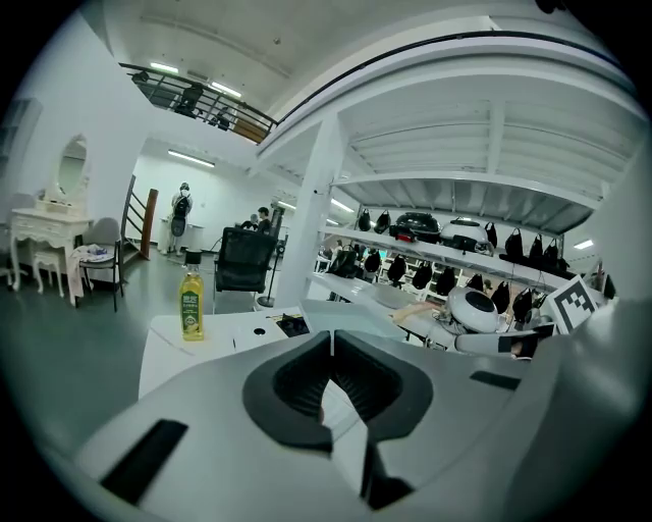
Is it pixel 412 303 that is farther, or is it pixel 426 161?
pixel 426 161

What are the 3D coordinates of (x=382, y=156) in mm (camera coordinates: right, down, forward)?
(879, -1663, 2140)

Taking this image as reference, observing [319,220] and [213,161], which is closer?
[319,220]

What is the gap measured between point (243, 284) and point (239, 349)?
1.318 metres

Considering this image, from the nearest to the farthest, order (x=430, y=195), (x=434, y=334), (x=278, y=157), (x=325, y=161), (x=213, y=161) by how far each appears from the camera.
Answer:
(x=434, y=334)
(x=430, y=195)
(x=325, y=161)
(x=278, y=157)
(x=213, y=161)

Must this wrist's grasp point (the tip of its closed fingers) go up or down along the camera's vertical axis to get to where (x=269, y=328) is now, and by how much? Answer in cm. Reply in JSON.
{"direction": "down", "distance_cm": 9.0}

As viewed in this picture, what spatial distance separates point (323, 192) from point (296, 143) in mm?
1343

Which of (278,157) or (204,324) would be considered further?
(278,157)

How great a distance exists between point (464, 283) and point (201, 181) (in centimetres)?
843.4

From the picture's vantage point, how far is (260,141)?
2.951 m

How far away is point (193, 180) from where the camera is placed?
2816mm

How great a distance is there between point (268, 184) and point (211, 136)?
6.692ft

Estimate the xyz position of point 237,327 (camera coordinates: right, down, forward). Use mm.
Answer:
(-179, 136, 266)

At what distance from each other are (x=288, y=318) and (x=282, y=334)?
0.148 feet

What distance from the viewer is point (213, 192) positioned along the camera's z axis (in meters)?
3.237

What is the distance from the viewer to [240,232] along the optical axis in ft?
3.904

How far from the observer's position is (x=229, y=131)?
2465 millimetres

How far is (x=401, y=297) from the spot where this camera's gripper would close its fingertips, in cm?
92.5

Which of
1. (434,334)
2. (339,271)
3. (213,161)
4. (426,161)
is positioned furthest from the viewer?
(213,161)

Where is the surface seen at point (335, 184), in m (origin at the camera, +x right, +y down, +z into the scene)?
(0.067, -0.655, 1.257)

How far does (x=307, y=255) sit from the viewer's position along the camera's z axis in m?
1.349

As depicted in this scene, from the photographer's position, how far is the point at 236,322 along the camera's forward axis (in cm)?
38.9

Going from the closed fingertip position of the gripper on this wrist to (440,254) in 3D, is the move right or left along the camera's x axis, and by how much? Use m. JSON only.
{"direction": "right", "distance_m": 0.560}

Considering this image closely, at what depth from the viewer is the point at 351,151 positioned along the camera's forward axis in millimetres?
2149

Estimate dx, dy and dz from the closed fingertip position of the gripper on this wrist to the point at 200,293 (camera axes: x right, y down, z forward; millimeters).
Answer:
(-271, 16, 150)

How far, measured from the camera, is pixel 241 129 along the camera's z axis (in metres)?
2.622

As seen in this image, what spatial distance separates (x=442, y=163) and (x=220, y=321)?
287.1 centimetres
